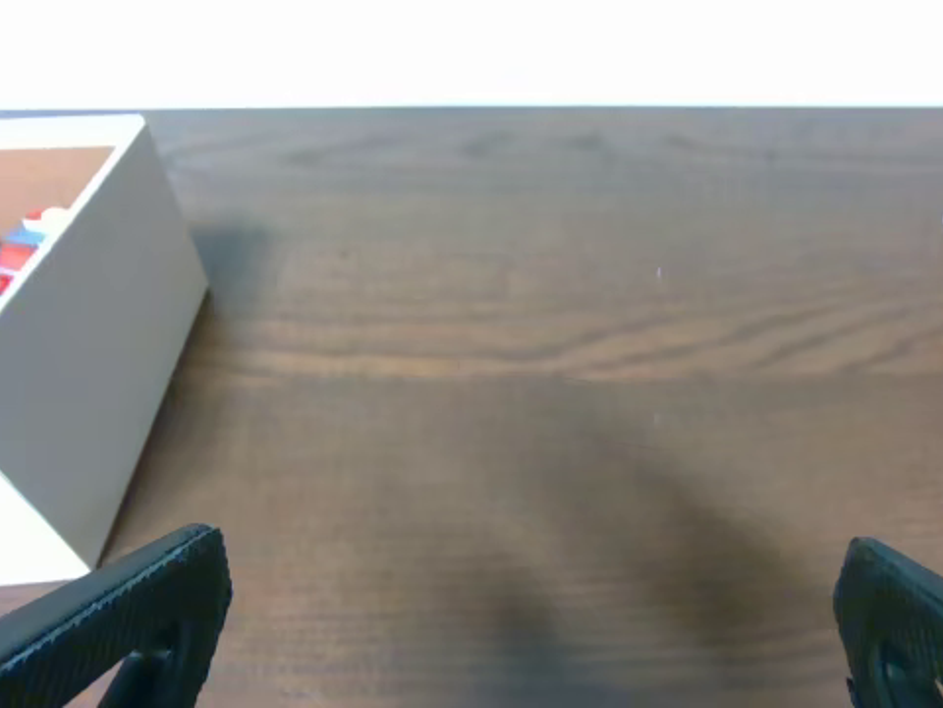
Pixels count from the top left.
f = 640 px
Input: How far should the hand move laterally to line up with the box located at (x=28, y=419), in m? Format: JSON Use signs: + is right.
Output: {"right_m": -0.164}
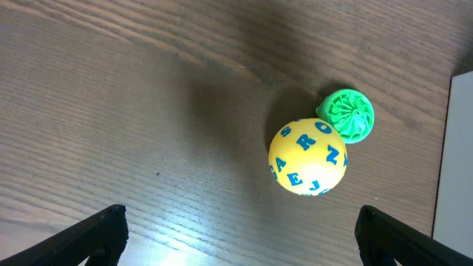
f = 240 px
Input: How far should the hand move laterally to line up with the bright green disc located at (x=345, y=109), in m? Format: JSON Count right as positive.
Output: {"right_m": 0.099}
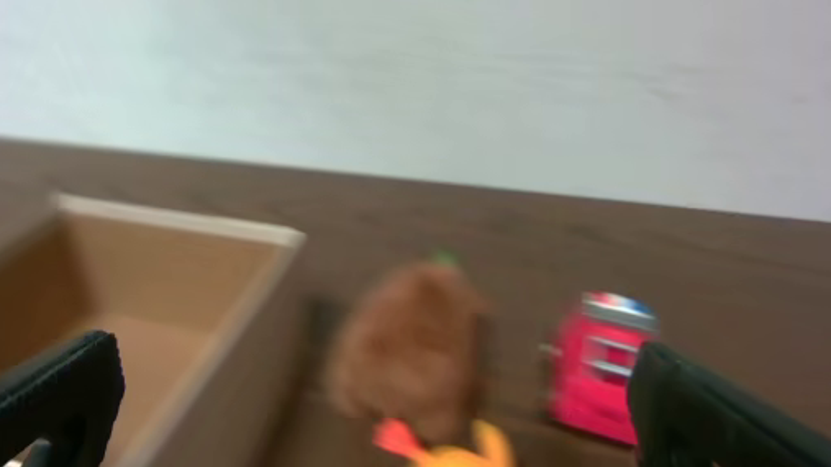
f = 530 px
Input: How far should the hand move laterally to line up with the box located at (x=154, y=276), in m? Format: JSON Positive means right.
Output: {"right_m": -0.159}
